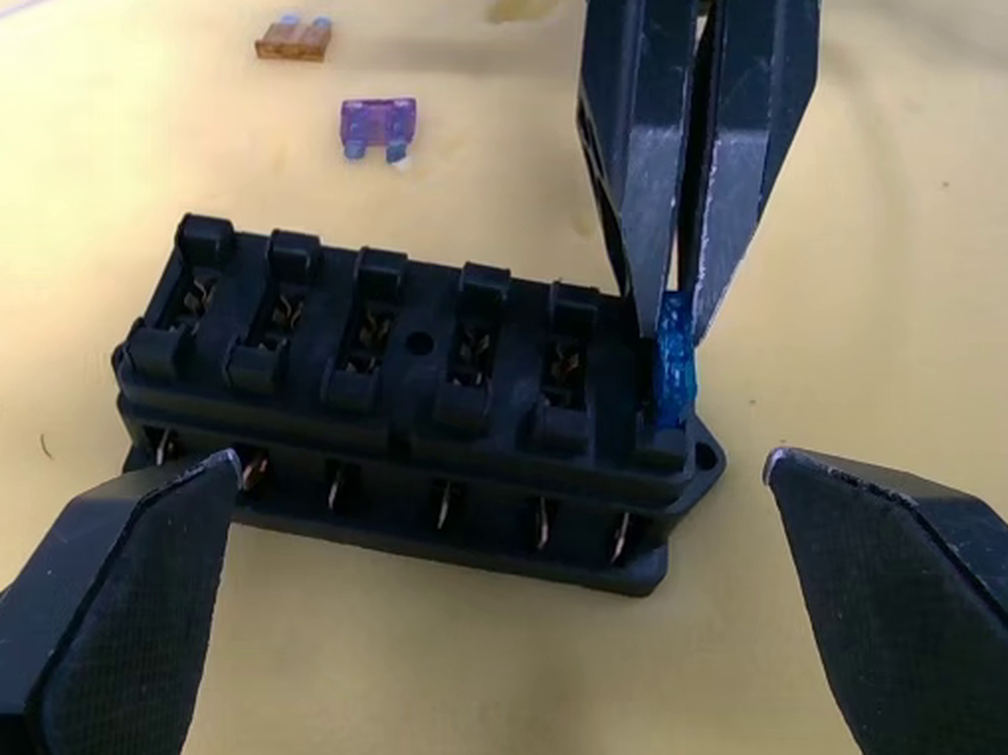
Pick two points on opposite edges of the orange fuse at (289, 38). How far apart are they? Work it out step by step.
True size ≈ 1.9 cm
Edges: (260, 38), (329, 38)
Size in pixels = 329 - 260 = 69 px
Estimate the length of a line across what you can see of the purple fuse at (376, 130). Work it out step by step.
True size ≈ 1.8 cm
Edges: (341, 130), (414, 130)
Size in pixels = 414 - 341 = 73 px
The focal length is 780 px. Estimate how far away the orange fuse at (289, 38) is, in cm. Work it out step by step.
Distance from the camera = focal length * true size / size in pixels = 780 * 1.9 / 69 = 21.5 cm
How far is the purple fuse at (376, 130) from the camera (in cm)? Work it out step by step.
Distance from the camera = focal length * true size / size in pixels = 780 * 1.8 / 73 = 19.2 cm
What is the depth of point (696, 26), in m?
0.11
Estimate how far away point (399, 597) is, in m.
0.14
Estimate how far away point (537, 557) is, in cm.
13.2
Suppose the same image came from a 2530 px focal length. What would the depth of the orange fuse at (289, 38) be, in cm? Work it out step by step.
Distance from the camera = focal length * true size / size in pixels = 2530 * 1.9 / 69 = 69.7 cm
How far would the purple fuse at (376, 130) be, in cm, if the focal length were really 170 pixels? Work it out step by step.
Distance from the camera = focal length * true size / size in pixels = 170 * 1.8 / 73 = 4.2 cm
